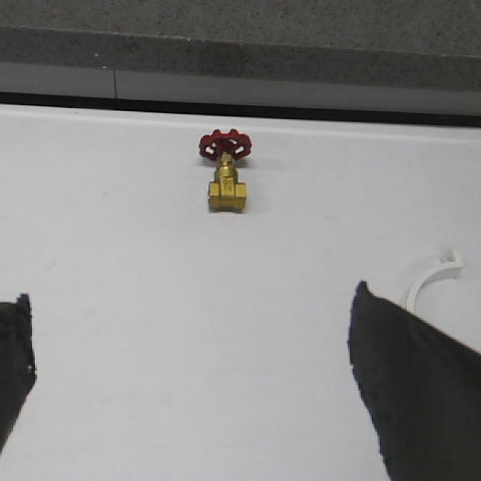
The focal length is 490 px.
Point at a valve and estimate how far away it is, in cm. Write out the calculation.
Location: (221, 147)
Endpoints: (225, 133), (225, 209)
Span in the image = 209 − 133 = 76 px
Physical span ≈ 7.1 cm
Distance from the camera = focal length × physical span / span in the image = 490 × 7.1 / 76 = 45.8 cm
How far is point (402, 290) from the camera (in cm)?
42.5
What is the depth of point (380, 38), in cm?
47.5
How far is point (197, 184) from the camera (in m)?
0.481
